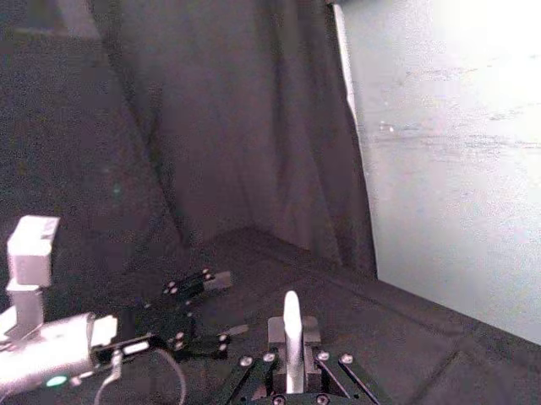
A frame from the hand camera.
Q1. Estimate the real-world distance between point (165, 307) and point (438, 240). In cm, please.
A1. 64.1 centimeters

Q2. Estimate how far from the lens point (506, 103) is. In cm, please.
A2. 56.0 centimeters

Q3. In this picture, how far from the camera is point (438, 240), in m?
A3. 0.759 meters

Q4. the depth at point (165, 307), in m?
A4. 0.357 meters

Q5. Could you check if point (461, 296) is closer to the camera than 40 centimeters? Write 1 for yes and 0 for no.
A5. 0

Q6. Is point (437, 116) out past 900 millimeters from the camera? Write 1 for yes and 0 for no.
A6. 0

